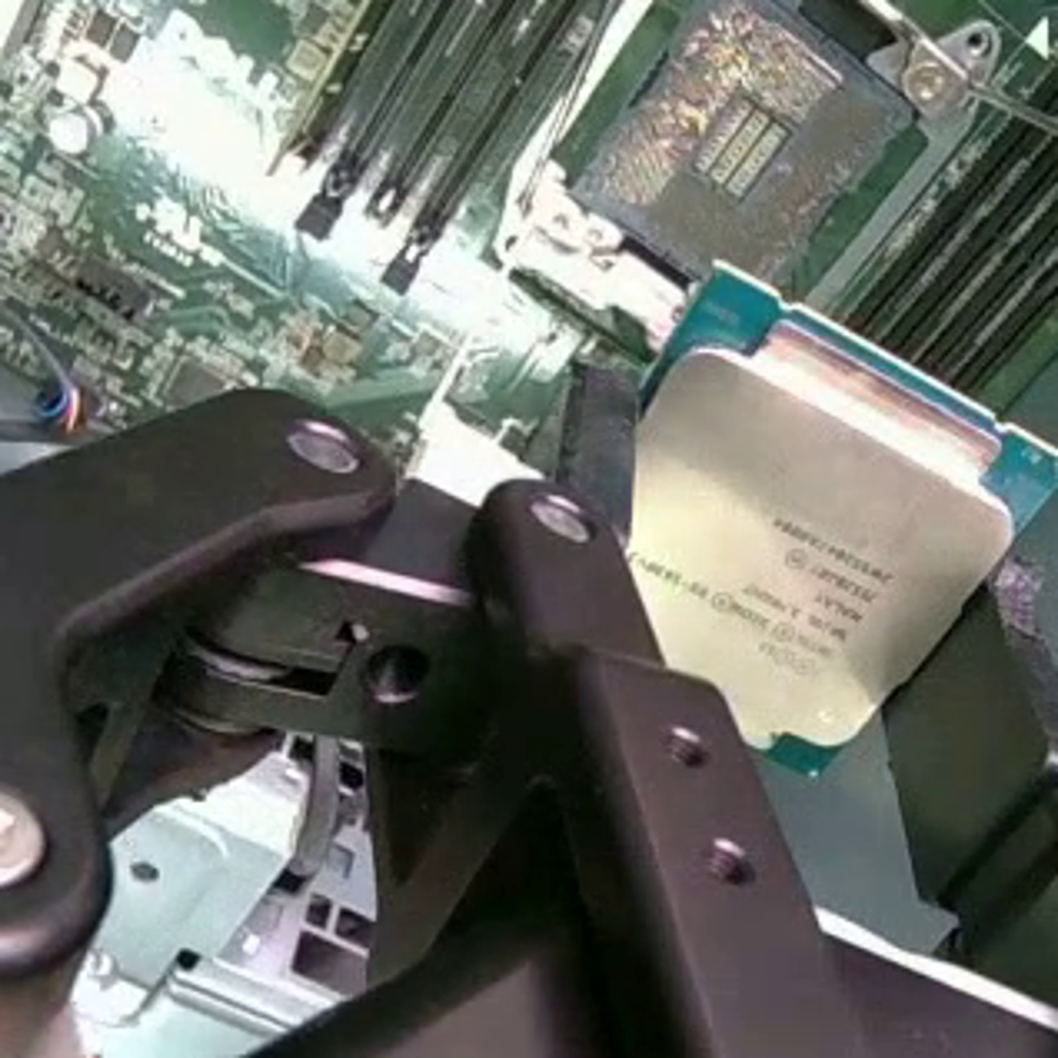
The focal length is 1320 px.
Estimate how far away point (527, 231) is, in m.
0.294
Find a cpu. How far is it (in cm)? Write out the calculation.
Pixel: (826, 573)
Edges: (634, 440), (951, 624)
Apparent size = sqrt((951 - 634)^2 + (624 - 440)^2) = 367 px
Actual size: about 4.2 cm
Depth = focal length * actual size / apparent size = 1320 * 4.2 / 367 = 15.1 cm
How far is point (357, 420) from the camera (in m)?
0.322
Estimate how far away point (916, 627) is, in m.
0.150
